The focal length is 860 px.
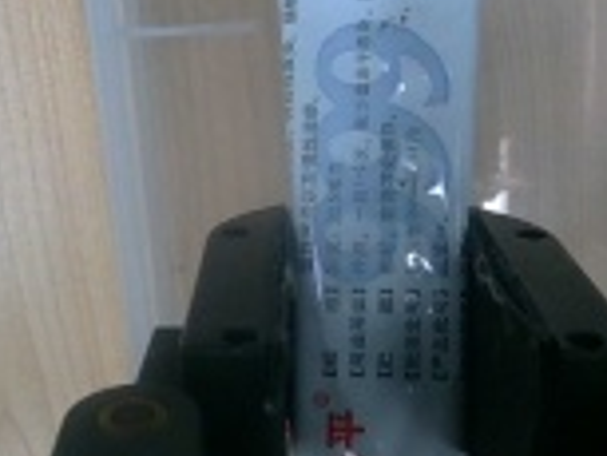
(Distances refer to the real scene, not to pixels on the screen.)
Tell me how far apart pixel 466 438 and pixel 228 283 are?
1.24 inches

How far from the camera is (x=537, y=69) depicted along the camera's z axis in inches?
9.06

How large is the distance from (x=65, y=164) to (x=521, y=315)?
6.24 inches

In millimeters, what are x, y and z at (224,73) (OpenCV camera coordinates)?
(-20, -39, 217)

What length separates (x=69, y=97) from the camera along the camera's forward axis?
21.3 cm

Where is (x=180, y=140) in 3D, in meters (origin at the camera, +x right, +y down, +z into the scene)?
(-0.031, -0.022, 0.219)

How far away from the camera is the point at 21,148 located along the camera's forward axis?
21.4 cm

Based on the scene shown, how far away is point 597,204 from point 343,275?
0.561ft

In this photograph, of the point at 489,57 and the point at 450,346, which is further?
the point at 489,57

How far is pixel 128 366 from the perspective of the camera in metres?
0.231

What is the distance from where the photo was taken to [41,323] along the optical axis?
22.5 centimetres

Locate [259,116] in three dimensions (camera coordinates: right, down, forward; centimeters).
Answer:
(-1.1, -2.8, 22.1)

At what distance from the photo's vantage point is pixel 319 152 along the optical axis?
88 mm

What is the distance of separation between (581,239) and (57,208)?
143mm

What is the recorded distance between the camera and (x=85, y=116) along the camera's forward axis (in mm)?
214

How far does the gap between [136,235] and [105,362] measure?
3.6 cm

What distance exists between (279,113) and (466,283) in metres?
0.134

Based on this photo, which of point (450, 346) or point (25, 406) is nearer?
point (450, 346)

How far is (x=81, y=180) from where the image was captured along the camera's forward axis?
0.218m

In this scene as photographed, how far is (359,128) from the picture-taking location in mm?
88
